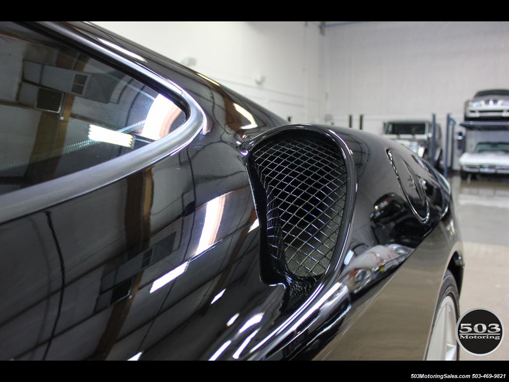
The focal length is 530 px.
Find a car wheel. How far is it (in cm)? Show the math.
Position in the image: (445, 323)
Opposite edges: (441, 360), (450, 272)
Apparent size = sqrt((450 - 441)**2 + (360 - 272)**2) = 88 px
Actual size ~ 40.0 cm
Depth = focal length * actual size / apparent size = 530 * 40.0 / 88 = 240.9 cm
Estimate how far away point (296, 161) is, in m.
2.274
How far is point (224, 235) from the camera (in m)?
2.115
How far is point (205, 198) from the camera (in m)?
2.132
